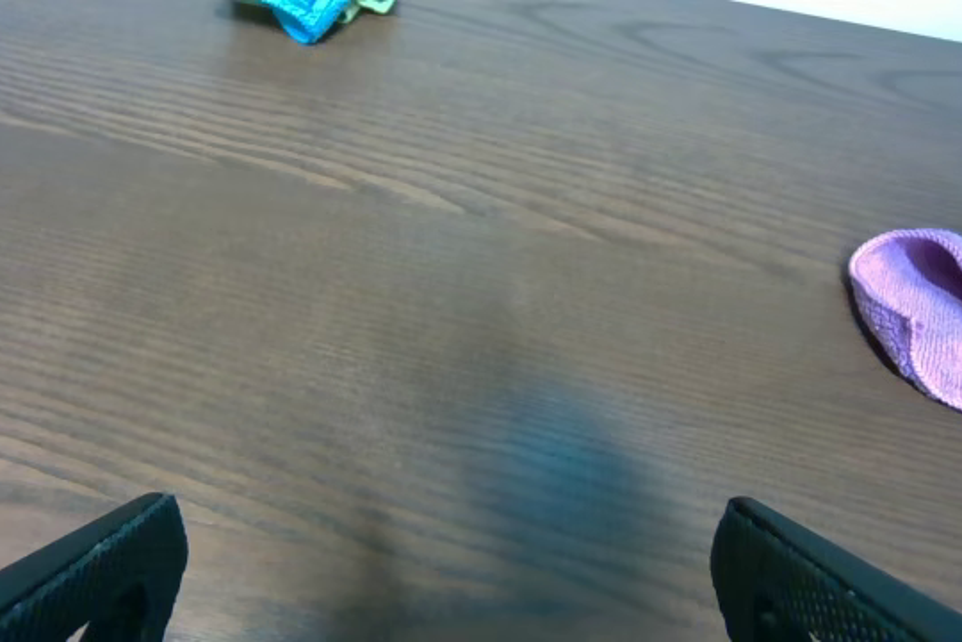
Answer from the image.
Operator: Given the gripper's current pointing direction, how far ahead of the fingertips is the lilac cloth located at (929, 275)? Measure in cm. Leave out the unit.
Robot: 21.7
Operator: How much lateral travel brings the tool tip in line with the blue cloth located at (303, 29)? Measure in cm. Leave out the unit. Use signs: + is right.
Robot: -9.2
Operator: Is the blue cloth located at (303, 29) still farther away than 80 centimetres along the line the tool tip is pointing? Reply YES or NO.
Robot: NO
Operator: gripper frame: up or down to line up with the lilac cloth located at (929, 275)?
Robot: down
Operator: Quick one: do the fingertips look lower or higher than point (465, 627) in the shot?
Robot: higher
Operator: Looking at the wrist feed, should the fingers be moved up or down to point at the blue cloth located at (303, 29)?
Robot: up
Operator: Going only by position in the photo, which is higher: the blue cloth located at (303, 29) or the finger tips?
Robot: the blue cloth located at (303, 29)
